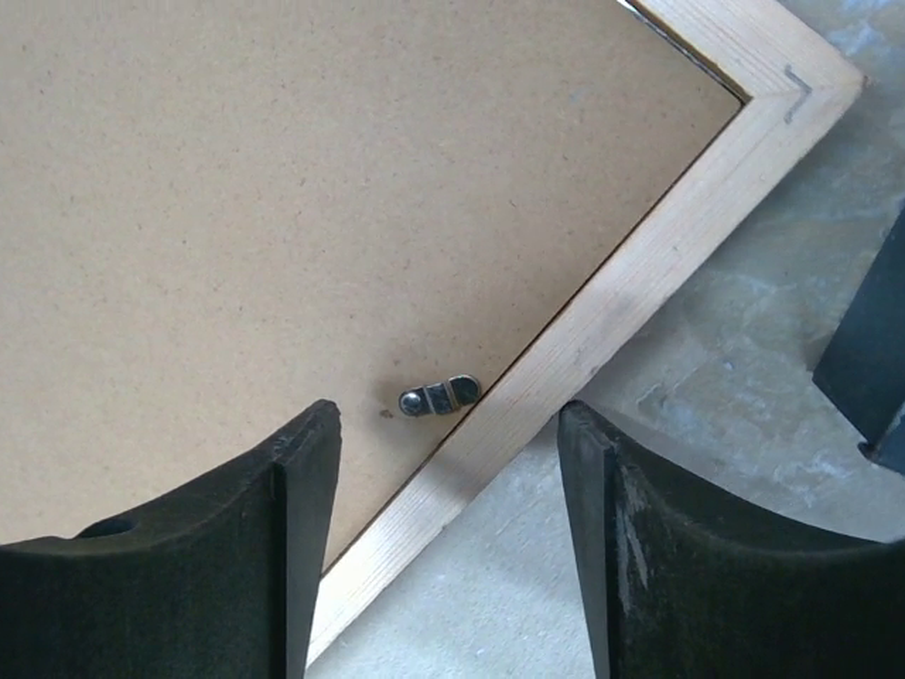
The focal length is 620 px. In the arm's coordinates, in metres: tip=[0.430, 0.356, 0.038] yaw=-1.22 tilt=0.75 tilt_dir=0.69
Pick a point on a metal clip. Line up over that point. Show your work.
Metal clip: at (437, 399)
Where the gripper would land: (461, 400)
Gap right in the picture: about -0.006 m
Gap up in the picture: about 0.000 m
Picture right, in the arm's axes = (cos(yaw), sin(yaw)) = (cos(-1.22), sin(-1.22)) = (0.344, -0.939)
Picture up, in the arm's axes = (-sin(yaw), cos(yaw)) = (0.939, 0.344)
Move = gap right * picture right + gap up * picture up = -0.006 * (0.344, -0.939) + 0.000 * (0.939, 0.344) = (-0.002, 0.006) m
Goal = tip + move = (0.430, 0.356) + (-0.002, 0.006) = (0.428, 0.362) m
Length of the move = sqrt((-0.002)^2 + 0.006^2) = 0.006 m
Lined up to begin with (within 0.02 m)? 0.006 < 0.02, so yes
